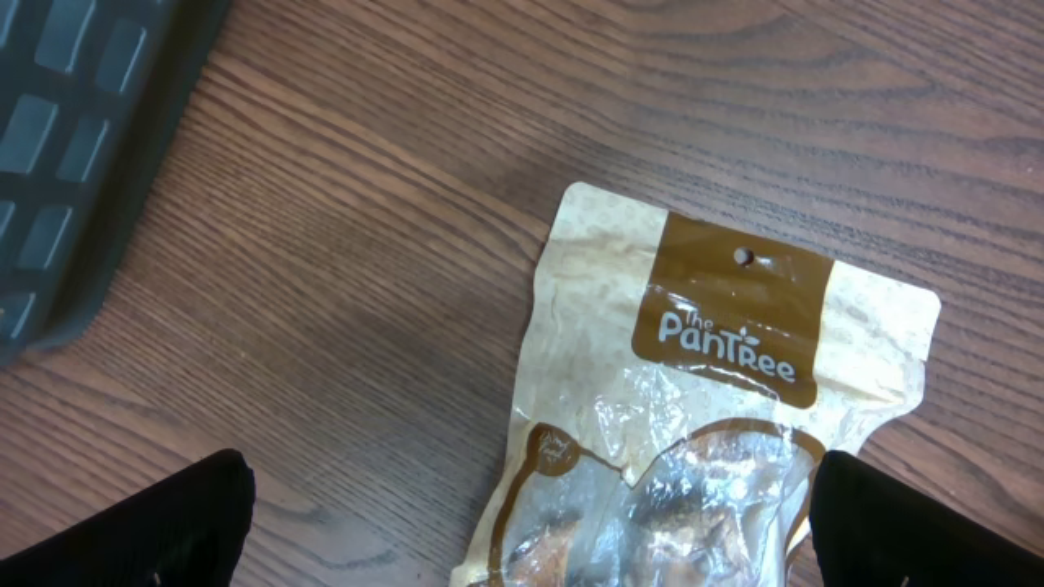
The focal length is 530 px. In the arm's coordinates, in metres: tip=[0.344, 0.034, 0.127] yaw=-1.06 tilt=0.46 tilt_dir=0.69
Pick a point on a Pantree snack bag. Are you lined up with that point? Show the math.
Pantree snack bag: at (723, 357)
Where the gripper would land: (547, 376)
Offset right in the image ≈ 0.067 m
Offset up in the image ≈ 0.011 m
Image right, in the arm's axes = (cos(yaw), sin(yaw)) = (cos(-1.06), sin(-1.06)) = (0.489, -0.872)
Image up, in the arm's axes = (-sin(yaw), cos(yaw)) = (0.872, 0.489)
Move = offset right × image right + offset up × image up = 0.067 × (0.489, -0.872) + 0.011 × (0.872, 0.489) = (0.042, -0.053) m
Goal = tip + move = (0.344, 0.034) + (0.042, -0.053) = (0.386, -0.019) m
Distance to move = √(0.042² + (-0.053)²) = 0.068 m
Lined up (within 0.02 m)? 0.068 ≥ 0.02, so no
